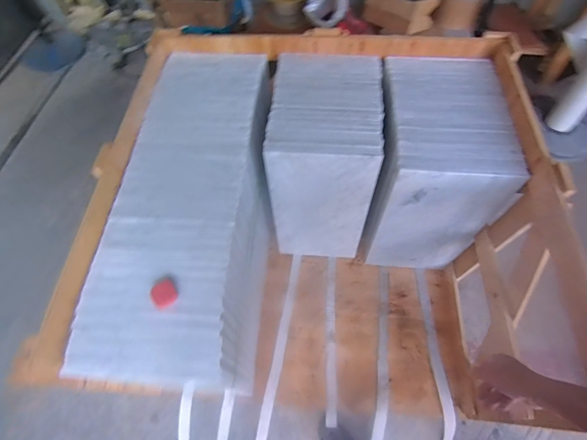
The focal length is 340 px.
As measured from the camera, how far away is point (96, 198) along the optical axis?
80.0 cm

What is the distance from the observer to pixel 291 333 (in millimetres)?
1279

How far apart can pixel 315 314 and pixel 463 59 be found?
0.975 meters

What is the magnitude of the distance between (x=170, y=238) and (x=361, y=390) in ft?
2.764

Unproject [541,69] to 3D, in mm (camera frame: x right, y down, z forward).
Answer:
(1437, -876, 1978)

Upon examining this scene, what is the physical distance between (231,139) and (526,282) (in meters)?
0.866

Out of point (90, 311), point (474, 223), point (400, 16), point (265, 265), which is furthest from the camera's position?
point (400, 16)

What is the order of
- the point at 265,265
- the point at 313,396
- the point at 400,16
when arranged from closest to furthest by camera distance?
the point at 313,396
the point at 265,265
the point at 400,16

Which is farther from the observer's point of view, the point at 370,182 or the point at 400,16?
the point at 400,16

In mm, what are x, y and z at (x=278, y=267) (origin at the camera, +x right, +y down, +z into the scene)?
(-61, 191, 1372)

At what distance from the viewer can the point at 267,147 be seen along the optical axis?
2.978ft

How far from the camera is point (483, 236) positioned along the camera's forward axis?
3.537 ft

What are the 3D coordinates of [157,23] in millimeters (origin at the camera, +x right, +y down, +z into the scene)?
(-879, -1269, 2201)

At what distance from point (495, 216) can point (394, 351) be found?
22.17 inches

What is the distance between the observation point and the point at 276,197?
3.504 feet

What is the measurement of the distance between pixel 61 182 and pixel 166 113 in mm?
1513

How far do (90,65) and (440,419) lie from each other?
271.3cm

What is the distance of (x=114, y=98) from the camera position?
2.233 meters

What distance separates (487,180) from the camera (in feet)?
2.798

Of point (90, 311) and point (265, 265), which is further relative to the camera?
point (265, 265)

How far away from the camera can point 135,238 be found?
786mm

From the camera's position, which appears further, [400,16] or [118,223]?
[400,16]

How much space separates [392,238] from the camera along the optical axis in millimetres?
1257
